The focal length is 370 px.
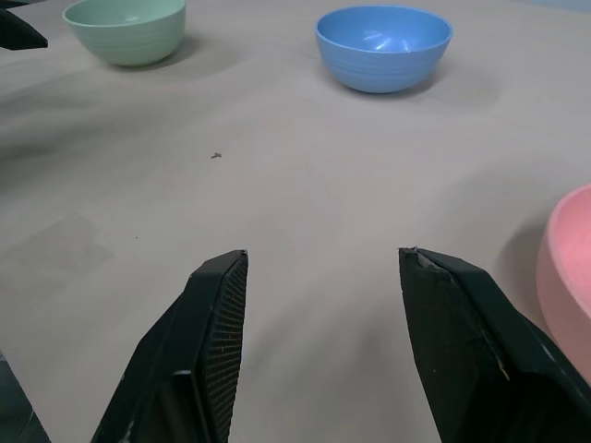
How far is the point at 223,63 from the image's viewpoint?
0.421 meters

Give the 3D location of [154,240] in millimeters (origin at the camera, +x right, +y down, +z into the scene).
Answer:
(-86, 14, 235)

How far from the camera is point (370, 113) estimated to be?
0.335m

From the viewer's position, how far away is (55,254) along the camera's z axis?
230 millimetres

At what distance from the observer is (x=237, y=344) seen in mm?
82

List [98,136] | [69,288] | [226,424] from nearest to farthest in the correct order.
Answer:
[226,424] < [69,288] < [98,136]

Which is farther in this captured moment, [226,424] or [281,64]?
[281,64]

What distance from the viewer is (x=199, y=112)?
343 millimetres

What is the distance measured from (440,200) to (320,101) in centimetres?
16.0

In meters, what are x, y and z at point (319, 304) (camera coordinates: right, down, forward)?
(0.017, 0.044, 0.185)

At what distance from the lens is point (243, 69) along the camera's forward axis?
407 millimetres

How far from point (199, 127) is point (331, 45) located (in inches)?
5.32

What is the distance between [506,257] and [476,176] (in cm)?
8.0

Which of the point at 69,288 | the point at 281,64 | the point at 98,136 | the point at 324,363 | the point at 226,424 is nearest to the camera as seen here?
the point at 226,424

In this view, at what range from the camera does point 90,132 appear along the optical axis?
32.7 cm

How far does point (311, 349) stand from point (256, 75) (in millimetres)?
323

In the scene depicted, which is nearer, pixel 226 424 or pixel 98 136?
pixel 226 424

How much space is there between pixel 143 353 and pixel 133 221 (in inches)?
7.98

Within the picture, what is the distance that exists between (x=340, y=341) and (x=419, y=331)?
84 mm

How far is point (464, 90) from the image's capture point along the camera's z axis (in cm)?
36.1

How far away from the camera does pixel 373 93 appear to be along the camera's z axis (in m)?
0.359

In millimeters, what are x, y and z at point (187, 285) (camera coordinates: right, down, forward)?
(-20, 14, 73)
